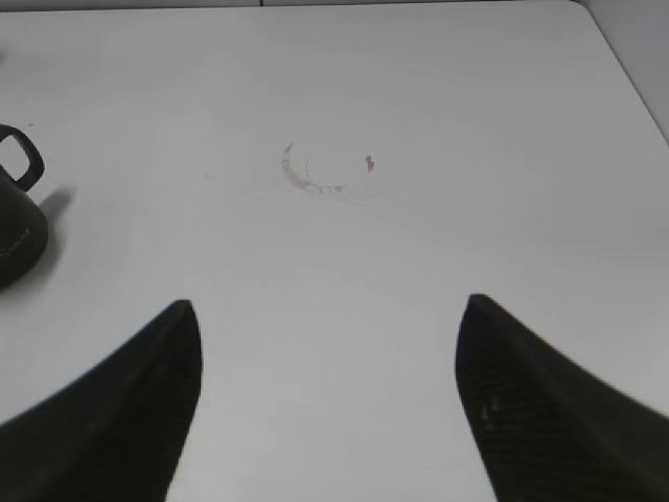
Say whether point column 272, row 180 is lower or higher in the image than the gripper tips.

In the image, point column 272, row 180 appears higher than the gripper tips.

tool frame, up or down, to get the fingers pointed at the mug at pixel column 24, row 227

In the gripper frame, pointing straight at the mug at pixel column 24, row 227 requires the gripper to move down.

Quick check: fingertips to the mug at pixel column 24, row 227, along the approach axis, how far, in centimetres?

Counting only the direction the gripper points, the mug at pixel column 24, row 227 is ahead of the jaw tips by 24.7 cm.

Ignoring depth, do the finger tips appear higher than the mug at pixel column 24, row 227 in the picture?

No.

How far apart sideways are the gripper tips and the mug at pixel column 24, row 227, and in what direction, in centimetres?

Measured left/right from the fingertips, the mug at pixel column 24, row 227 sits 21.7 cm left.

